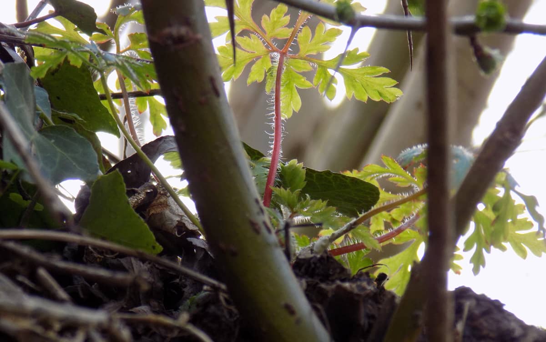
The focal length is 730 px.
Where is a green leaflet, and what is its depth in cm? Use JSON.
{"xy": [117, 216], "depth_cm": 21.1}
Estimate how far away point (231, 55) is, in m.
0.271
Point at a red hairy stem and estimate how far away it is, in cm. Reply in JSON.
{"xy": [278, 112], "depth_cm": 26.8}
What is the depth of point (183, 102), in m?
0.179
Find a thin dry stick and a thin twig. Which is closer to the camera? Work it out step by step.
Thin dry stick: pixel (132, 94), depth ≈ 28.4 cm
Thin twig: pixel (361, 220), depth ≈ 22.1 cm
Compare the depths: 22.1 < 28.4
Closer to the camera: thin twig
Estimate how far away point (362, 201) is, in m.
0.250
